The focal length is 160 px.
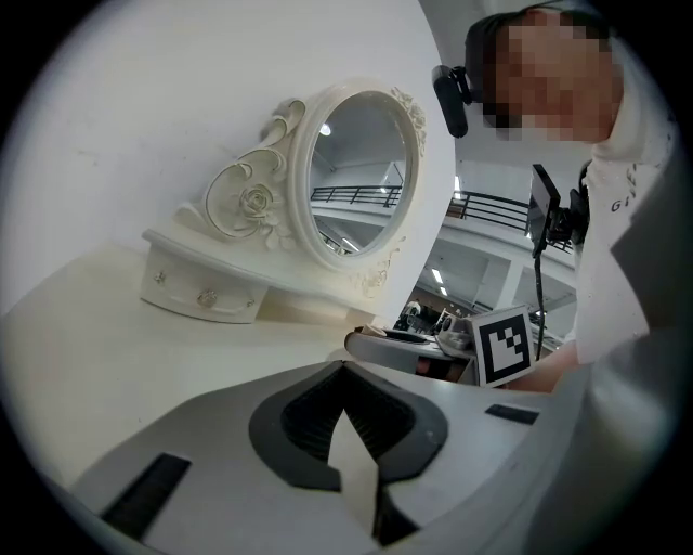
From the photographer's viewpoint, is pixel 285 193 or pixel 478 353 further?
pixel 285 193

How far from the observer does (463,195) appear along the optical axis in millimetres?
2827

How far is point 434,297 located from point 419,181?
578.6 centimetres

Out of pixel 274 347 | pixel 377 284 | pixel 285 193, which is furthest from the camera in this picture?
pixel 377 284

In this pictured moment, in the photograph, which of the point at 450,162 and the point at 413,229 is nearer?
the point at 413,229

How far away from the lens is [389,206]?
3689 millimetres

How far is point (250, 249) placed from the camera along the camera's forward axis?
0.30 metres

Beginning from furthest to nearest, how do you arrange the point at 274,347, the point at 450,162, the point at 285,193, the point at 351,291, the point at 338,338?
the point at 450,162, the point at 351,291, the point at 338,338, the point at 285,193, the point at 274,347

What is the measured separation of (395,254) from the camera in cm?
68.2

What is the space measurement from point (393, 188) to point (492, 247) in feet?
8.51

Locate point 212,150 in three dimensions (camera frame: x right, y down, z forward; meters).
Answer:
(-0.253, -0.246, 0.213)

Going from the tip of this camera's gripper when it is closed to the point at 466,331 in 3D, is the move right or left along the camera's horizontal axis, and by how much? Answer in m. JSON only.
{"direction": "right", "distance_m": 0.124}

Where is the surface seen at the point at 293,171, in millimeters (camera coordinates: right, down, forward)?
(-102, -214, 287)

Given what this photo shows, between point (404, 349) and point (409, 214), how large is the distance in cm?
64.1

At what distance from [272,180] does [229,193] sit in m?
0.09

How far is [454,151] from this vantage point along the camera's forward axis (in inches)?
36.28

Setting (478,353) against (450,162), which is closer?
(478,353)

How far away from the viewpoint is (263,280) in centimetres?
21.8

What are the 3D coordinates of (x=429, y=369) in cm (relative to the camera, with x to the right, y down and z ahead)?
(8.2, 8.8, 13.6)

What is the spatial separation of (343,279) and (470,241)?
3040mm

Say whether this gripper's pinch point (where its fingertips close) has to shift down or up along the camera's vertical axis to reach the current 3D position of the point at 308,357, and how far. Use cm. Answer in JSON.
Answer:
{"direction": "down", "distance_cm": 8.0}

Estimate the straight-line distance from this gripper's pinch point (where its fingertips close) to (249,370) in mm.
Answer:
139

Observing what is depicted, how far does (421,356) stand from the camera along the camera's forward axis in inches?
5.43

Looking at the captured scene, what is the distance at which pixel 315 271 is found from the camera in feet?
1.43

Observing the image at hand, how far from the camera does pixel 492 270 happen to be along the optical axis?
280.4 centimetres

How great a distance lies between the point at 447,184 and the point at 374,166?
3.73 m

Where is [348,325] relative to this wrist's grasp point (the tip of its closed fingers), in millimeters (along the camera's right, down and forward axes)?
(4, 107, 428)
